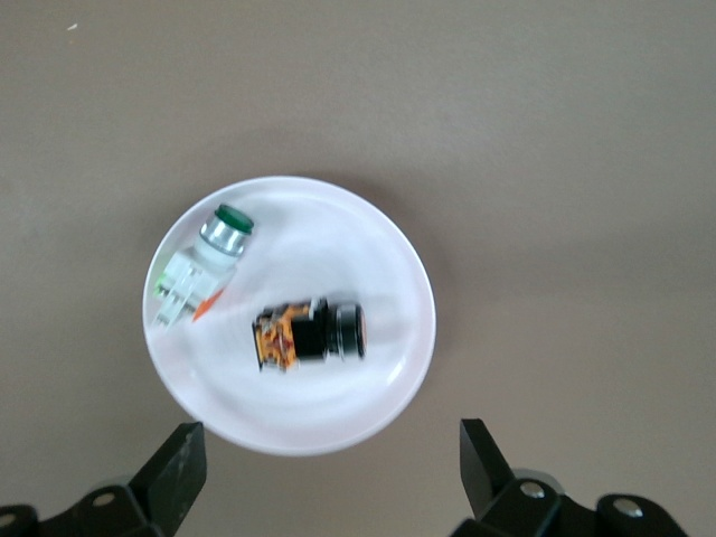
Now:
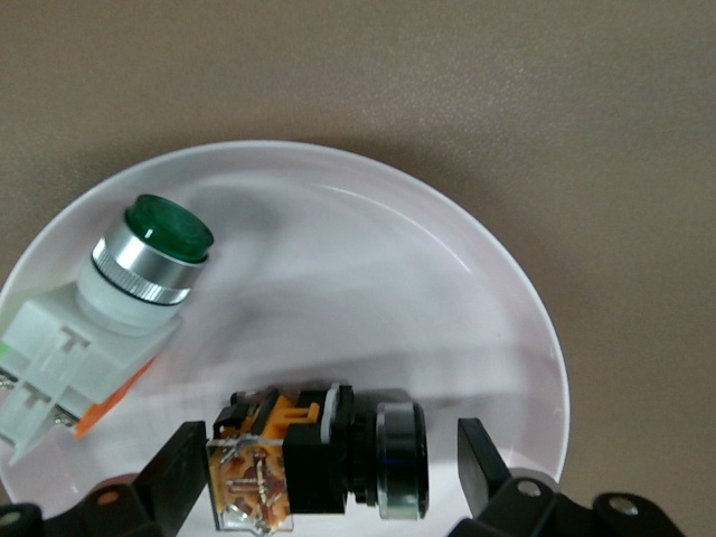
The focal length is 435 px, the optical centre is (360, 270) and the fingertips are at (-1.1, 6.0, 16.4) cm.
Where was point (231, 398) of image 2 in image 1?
[263, 309]
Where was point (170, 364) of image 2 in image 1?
[231, 293]
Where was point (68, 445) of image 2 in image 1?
[186, 331]
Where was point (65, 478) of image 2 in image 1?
[182, 351]
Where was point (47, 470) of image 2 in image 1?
[174, 347]
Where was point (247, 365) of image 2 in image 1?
[271, 291]
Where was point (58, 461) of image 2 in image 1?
[180, 341]
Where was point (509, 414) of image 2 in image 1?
[404, 314]
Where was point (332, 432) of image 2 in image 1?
[314, 314]
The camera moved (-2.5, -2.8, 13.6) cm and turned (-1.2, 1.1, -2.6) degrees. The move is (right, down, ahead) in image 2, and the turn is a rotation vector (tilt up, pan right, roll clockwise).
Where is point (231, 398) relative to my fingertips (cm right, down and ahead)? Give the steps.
In image 1: (263, 309)
Lens distortion: small
With the camera's turn undone = (263, 309) rotated by (1.2, -1.1, 2.6) degrees = (253, 295)
Shift in y = 295 - 398 = -103 px
Pixels from centre = 295 - 270 = 25 px
Depth = (focal length × move down - pixels from centre × move ahead) / shift = (435 × (-2.8) - 25 × 13.6) / (-103) = (-1218 - 340) / (-103) = -1558 / (-103) = 15.1 cm
Right of the camera = (x - centre x) × depth / focal length = (231 - 360) × 15.1 / 435 = -4.5 cm
Down from the camera = (y - centre y) × depth / focal length = (398 - 270) × 15.1 / 435 = 4.4 cm
Offset = (right, down, depth) - fingertips = (-4.5, 4.4, 15.1) - (-1.1, 6.0, 16.4) = (-3.4, -1.6, -1.3) cm
If I closed now, would that point be between the fingertips? maybe
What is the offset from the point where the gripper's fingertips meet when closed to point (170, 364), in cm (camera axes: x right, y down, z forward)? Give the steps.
In image 1: (231, 293)
Lens distortion: small
With the camera's turn undone = (231, 293) rotated by (1.2, -1.1, 2.6) degrees = (221, 278)
Shift in y = 278 - 364 = -86 px
Pixels from centre = 278 - 270 = 8 px
Depth = (focal length × move down - pixels from centre × move ahead) / shift = (435 × (-2.8) - 8 × 13.6) / (-86) = (-1218 - 108.8) / (-86) = -1326.8 / (-86) = 15.4 cm
Right of the camera = (x - centre x) × depth / focal length = (170 - 360) × 15.4 / 435 = -6.7 cm
Down from the camera = (y - centre y) × depth / focal length = (364 - 270) × 15.4 / 435 = 3.3 cm
Offset = (right, down, depth) - fingertips = (-6.7, 3.3, 15.4) - (-1.1, 6.0, 16.4) = (-5.6, -2.7, -1.0) cm
If I closed now, would that point be between the fingertips? no
